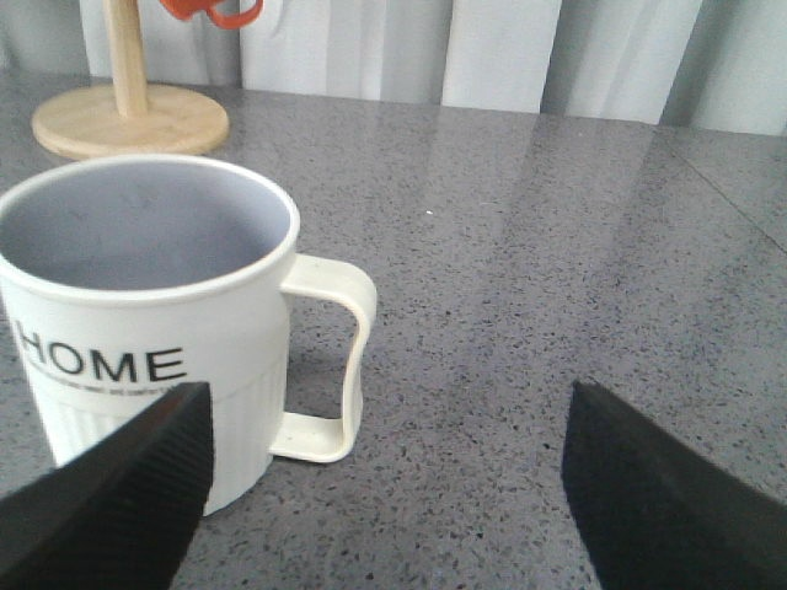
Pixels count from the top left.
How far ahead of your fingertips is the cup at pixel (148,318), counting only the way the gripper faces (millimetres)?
36
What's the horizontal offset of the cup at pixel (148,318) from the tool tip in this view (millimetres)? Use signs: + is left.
61
